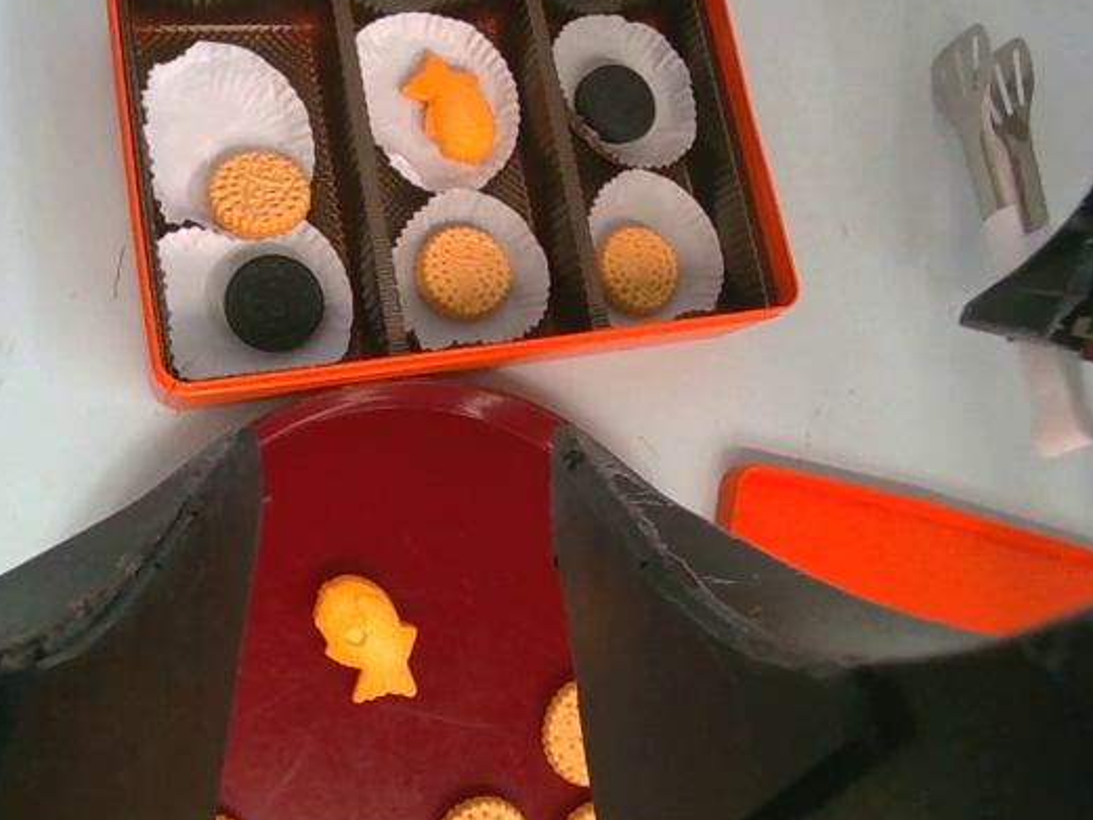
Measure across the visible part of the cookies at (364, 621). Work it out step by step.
Real span ≈ 5.5 cm
Endpoints: (359, 577), (374, 698)
Span in pixels = sqrt((374 - 359)^2 + (698 - 577)^2) = 122 px
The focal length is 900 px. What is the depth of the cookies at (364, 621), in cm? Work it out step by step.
Depth = focal length * real span / span in pixels = 900 * 5.5 / 122 = 40.6 cm
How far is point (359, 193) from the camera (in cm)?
42.0
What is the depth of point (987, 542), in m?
0.528
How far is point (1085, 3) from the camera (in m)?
0.650
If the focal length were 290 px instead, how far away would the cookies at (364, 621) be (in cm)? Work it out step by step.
Depth = focal length * real span / span in pixels = 290 * 5.5 / 122 = 13.1 cm
